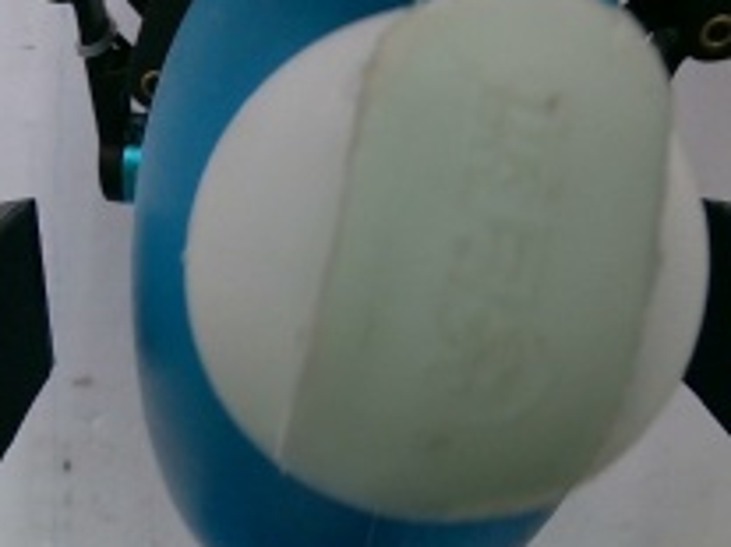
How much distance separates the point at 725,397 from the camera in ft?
0.335

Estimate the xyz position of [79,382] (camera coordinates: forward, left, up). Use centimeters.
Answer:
(27.6, 10.5, -4.0)

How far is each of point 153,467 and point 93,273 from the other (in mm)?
75

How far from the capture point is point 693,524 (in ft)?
0.965

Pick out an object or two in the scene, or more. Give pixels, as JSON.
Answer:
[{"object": "white cap", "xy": [457, 248]}]

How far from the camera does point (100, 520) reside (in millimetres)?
281

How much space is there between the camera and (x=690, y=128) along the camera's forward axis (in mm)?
283

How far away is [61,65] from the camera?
0.878 feet

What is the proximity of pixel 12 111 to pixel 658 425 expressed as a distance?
261 millimetres

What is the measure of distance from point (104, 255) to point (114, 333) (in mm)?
29

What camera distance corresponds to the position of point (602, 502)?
29.1cm

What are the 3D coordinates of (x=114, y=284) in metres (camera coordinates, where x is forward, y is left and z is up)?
(0.274, 0.092, -0.004)

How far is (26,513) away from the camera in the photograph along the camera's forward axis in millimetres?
279

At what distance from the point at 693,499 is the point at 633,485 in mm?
22

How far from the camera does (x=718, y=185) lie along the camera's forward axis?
0.285 meters
